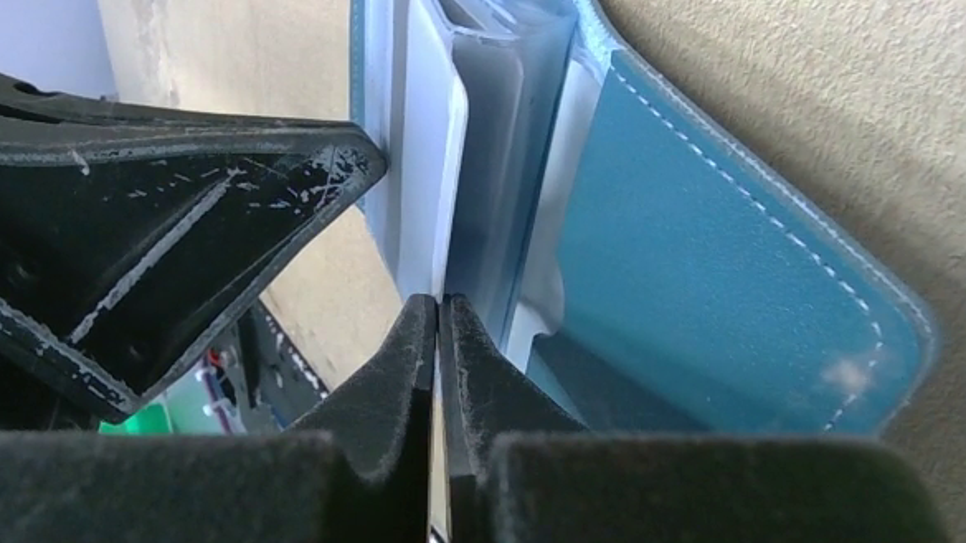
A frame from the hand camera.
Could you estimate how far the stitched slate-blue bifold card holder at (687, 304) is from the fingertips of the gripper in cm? Measured from the fingertips, the stitched slate-blue bifold card holder is 5.4 centimetres away.
